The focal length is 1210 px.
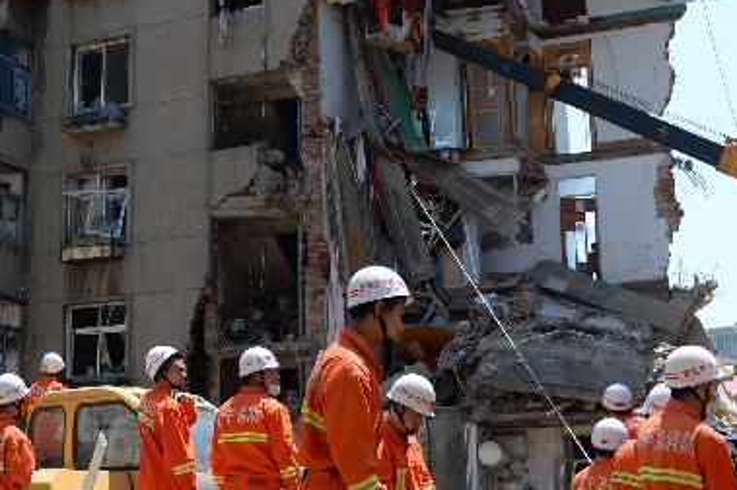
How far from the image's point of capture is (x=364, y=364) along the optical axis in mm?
5537

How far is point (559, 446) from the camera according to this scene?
1773 cm

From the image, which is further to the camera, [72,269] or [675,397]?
[72,269]

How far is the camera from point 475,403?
1745 cm

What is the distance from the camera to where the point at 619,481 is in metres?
7.08

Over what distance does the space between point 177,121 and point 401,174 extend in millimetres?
4144

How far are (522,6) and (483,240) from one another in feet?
13.6

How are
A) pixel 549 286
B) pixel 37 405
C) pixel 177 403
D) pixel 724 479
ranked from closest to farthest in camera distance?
pixel 724 479 < pixel 177 403 < pixel 37 405 < pixel 549 286

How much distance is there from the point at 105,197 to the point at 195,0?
3965mm

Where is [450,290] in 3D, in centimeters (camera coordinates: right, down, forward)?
(132, 76, 2036)

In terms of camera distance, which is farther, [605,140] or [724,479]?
[605,140]

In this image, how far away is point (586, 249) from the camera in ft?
75.2

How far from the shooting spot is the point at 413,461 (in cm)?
842

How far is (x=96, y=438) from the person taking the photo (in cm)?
1052

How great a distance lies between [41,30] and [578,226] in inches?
433

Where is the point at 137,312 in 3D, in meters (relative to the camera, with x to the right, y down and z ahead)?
(-4.11, 1.19, 21.15)

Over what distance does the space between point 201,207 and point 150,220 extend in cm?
105

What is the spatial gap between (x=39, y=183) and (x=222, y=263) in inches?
158

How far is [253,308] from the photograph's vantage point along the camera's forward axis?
22341 millimetres

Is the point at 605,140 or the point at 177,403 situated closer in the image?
the point at 177,403

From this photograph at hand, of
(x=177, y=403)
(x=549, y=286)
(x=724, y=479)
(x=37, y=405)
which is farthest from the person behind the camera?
(x=549, y=286)

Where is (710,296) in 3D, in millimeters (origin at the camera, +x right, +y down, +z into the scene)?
(5296, 806, 19695)

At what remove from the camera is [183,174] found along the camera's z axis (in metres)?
21.3
